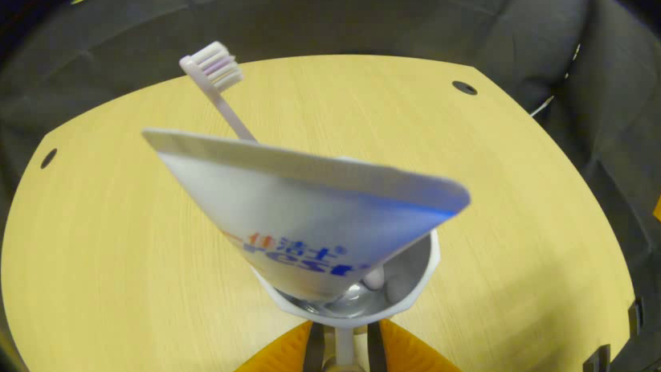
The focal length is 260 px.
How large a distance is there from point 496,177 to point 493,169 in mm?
18

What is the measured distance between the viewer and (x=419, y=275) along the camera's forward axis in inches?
3.92

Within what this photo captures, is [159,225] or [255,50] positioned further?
[255,50]

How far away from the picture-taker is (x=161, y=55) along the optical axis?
385mm

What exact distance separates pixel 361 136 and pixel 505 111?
391 millimetres

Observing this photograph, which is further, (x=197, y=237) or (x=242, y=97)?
(x=242, y=97)

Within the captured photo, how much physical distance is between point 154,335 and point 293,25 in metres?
0.594

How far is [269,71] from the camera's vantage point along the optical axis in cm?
46.2

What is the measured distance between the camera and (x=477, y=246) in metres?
0.269

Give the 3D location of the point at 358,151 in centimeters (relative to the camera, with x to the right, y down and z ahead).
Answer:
(3.8, -5.4, 34.6)

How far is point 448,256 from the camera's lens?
25.9 cm

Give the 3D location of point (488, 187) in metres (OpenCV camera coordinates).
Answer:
(0.231, -0.004, 0.328)

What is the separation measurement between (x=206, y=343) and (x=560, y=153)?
0.740m

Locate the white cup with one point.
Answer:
[394,286]

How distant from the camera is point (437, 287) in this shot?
0.235 m

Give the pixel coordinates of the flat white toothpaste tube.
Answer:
[304,214]

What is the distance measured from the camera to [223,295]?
219 mm

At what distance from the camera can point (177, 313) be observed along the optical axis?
0.653 feet
